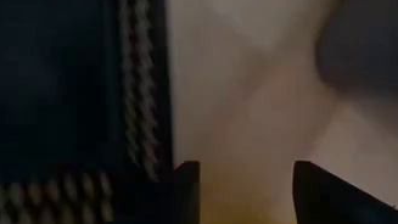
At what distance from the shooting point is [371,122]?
0.713 feet

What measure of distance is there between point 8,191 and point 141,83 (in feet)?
0.238

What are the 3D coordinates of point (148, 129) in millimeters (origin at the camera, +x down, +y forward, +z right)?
(7, 167, -21)

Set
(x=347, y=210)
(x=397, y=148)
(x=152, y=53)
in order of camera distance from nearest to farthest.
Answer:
(x=347, y=210), (x=152, y=53), (x=397, y=148)

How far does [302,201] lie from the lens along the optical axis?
94 millimetres

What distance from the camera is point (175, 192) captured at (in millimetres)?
83

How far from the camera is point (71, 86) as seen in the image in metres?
0.170

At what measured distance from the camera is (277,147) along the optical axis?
0.666ft

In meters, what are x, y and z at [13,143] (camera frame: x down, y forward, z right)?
(0.013, 0.168, -0.078)

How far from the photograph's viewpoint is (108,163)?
177 mm

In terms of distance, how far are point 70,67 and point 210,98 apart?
0.212ft

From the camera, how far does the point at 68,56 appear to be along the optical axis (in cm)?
16.6

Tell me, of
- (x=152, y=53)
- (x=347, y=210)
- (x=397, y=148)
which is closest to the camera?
(x=347, y=210)

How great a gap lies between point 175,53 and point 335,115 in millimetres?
93

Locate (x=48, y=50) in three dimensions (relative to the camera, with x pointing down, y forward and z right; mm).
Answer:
(-25, 164, -61)

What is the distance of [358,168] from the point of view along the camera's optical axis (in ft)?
0.717

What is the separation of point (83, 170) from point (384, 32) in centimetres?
17.1

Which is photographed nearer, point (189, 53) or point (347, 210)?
point (347, 210)

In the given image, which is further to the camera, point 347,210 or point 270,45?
point 270,45

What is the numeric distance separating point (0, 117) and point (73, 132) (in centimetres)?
2.9

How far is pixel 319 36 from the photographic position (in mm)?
201

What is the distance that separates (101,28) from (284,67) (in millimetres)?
91
